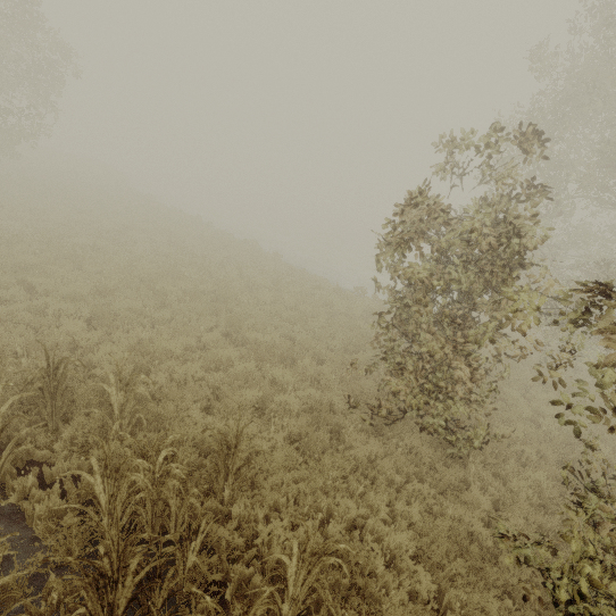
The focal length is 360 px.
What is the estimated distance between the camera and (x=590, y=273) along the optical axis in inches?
572

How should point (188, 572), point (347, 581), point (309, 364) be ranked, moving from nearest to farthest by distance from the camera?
point (188, 572), point (347, 581), point (309, 364)

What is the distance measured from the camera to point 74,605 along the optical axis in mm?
3249

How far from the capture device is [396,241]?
17.4 ft

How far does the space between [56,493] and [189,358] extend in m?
4.16

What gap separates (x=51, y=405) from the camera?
595 centimetres

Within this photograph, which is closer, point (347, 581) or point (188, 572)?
point (188, 572)

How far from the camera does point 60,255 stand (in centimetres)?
1253

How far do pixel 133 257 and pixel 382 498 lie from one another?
12.5 metres

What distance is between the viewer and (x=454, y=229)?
19.4 ft

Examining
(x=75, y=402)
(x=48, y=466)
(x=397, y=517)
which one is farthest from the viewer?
(x=75, y=402)

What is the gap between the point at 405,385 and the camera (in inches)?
249

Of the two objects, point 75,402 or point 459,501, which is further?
point 75,402

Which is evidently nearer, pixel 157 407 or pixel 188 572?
pixel 188 572

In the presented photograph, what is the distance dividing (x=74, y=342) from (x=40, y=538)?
4932 millimetres

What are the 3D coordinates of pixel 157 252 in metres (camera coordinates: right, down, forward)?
(-6.33, -2.31, 15.58)

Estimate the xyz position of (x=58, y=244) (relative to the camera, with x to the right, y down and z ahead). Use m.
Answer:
(-8.47, -2.14, 12.68)

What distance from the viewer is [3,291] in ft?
29.6

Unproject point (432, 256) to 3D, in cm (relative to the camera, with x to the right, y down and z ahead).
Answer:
(208, -86, 603)

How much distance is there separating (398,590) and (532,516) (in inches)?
124

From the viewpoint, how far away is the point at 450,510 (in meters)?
5.90

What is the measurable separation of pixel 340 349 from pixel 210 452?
5.13 m
